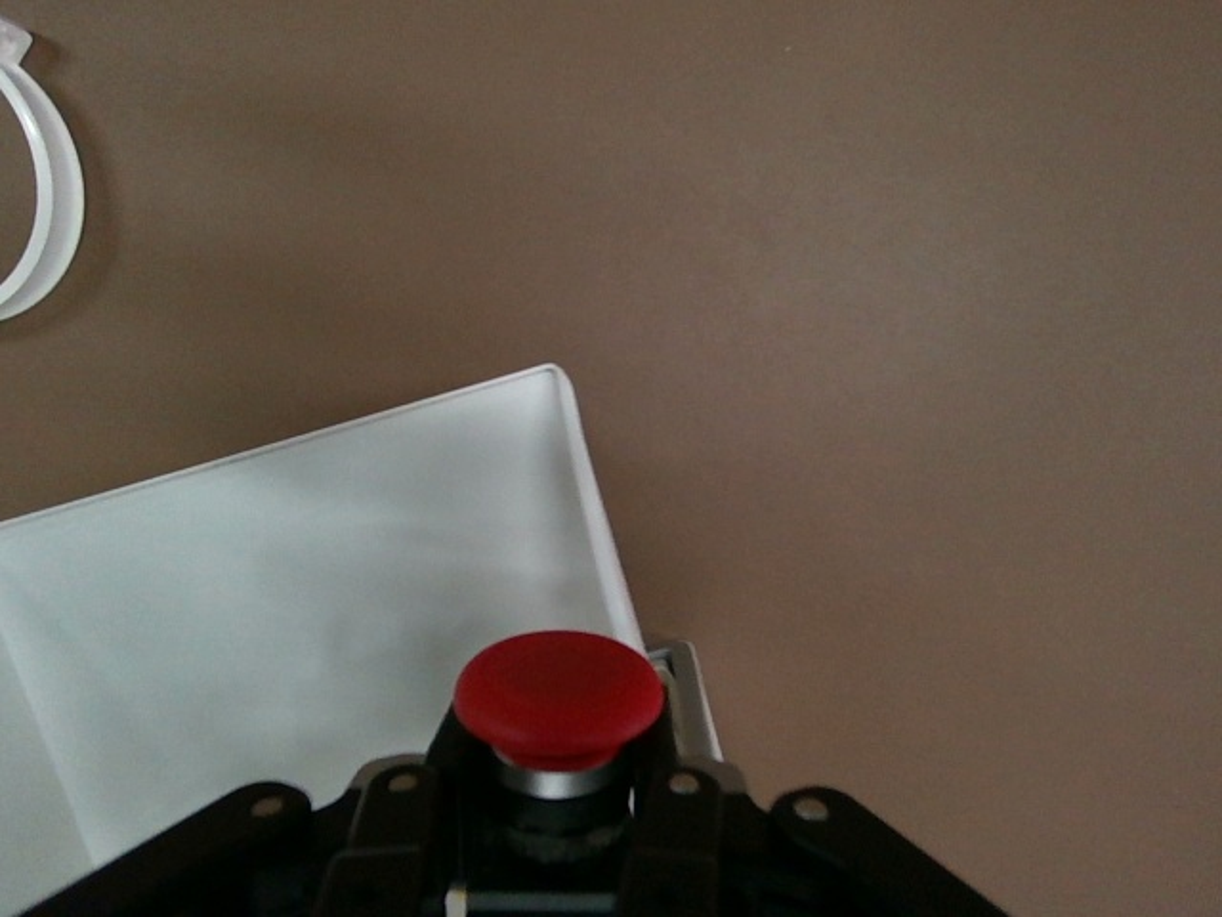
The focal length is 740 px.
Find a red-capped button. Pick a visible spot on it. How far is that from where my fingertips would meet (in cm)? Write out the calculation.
Where the fingertips would meet: at (567, 730), depth ≈ 16.4 cm
Red-capped button: at (558, 698), depth ≈ 13.6 cm
Ahead = object depth - fingertip depth = 13.6 - 16.4 = -2.8 cm
Right of the fingertips ≈ 0.0 cm
Down from the fingertips ≈ -1.6 cm
Total distance = sqrt(ahead^2 + right^2 + down^2) = sqrt((-2.8)^2 + 0.0^2 + (-1.6)^2) = 3.2 cm
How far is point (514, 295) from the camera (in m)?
0.41
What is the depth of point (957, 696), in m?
0.44
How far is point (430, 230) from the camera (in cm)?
40.7
